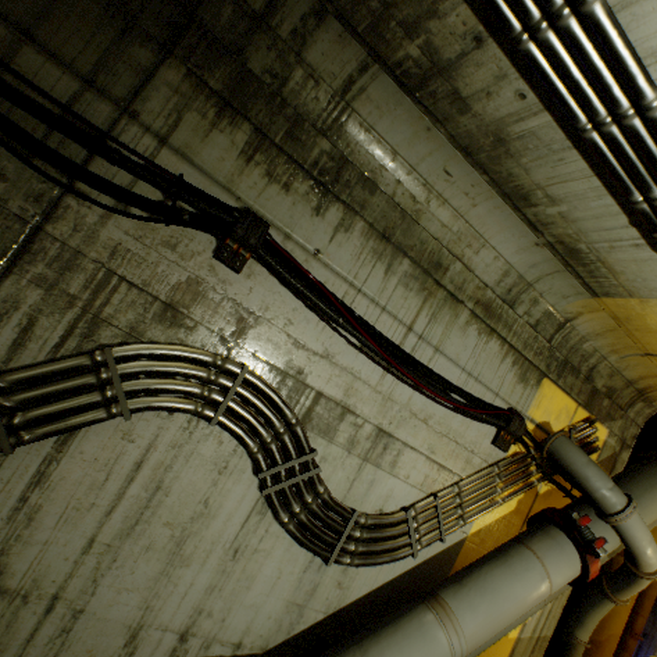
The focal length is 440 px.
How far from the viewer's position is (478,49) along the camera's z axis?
7.85ft

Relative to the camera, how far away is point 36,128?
2500mm

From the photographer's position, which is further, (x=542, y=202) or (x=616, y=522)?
(x=616, y=522)

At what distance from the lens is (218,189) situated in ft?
9.59

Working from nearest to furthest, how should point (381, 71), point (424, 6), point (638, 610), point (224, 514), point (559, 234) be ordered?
1. point (424, 6)
2. point (381, 71)
3. point (224, 514)
4. point (559, 234)
5. point (638, 610)

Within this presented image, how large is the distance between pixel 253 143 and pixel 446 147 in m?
1.37

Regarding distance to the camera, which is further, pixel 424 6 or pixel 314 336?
pixel 314 336

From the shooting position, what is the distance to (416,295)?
11.9ft

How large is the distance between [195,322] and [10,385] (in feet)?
3.38

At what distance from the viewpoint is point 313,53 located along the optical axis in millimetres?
2957

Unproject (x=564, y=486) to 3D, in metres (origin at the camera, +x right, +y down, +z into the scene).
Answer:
(2.47, 1.66, 4.52)

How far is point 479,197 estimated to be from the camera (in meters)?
3.49

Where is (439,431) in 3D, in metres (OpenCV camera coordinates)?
(0.98, 0.91, 3.86)

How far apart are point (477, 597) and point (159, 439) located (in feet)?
8.65

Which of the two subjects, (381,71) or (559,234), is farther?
(559,234)

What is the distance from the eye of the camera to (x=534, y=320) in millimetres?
4221

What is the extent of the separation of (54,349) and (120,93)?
1.53 metres

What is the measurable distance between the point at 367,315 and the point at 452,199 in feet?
3.83

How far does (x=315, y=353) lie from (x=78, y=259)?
5.31 feet

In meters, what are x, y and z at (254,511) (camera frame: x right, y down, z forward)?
(-0.53, 1.32, 3.19)

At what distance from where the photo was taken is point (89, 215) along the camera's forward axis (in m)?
2.63

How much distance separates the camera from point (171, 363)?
2.82 meters

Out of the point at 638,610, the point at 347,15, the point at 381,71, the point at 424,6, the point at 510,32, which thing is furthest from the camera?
the point at 638,610
